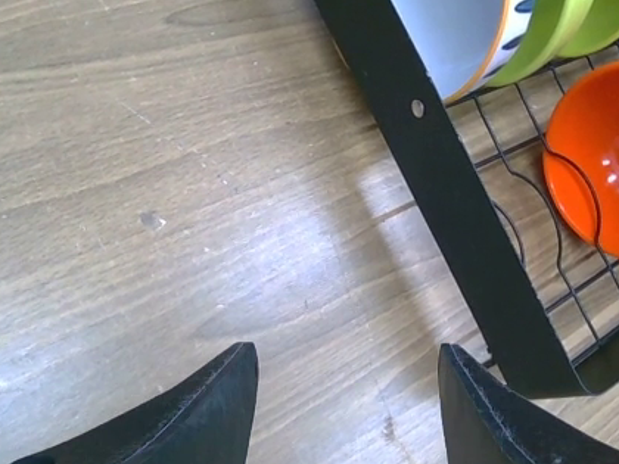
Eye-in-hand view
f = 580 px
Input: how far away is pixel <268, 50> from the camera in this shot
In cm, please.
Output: Around 31.8 centimetres.
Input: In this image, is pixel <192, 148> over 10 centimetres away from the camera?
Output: yes
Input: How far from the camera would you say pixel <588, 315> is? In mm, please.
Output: The camera is 341 millimetres from pixel <588, 315>.
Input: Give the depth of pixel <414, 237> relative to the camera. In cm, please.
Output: Looks like 31.6 centimetres.
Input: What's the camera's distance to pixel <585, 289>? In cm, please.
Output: It's 34.5 centimetres away.
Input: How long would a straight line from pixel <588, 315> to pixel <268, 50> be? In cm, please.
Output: Roughly 24.5 centimetres in a straight line.
